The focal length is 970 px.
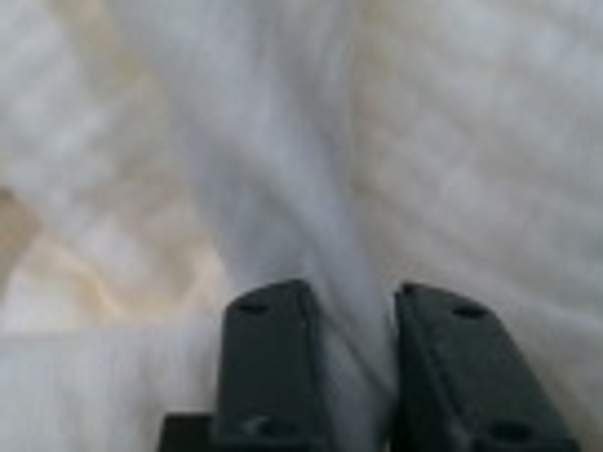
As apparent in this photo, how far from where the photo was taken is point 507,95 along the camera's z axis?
0.423 ft

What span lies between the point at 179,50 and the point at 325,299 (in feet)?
0.100

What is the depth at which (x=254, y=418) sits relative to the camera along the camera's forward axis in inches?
2.94

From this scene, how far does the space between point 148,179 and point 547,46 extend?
0.055 metres

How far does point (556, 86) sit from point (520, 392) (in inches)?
2.33

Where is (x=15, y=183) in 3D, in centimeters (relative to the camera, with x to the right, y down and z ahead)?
(-3.5, -0.5, 11.5)

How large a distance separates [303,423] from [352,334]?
0.087 ft

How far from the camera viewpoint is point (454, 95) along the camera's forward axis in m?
0.131

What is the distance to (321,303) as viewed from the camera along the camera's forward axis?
0.102m

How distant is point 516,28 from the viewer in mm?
133

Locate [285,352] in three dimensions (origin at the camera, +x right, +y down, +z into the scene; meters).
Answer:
(-0.001, 0.011, 0.086)

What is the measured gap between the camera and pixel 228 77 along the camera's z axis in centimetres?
10.5

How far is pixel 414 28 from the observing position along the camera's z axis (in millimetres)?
137

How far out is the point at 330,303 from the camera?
103 mm

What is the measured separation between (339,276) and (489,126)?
0.036m

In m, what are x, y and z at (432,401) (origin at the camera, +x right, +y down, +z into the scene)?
(0.011, 0.015, 0.080)

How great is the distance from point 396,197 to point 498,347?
0.140ft

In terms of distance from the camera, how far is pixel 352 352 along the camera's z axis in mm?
98
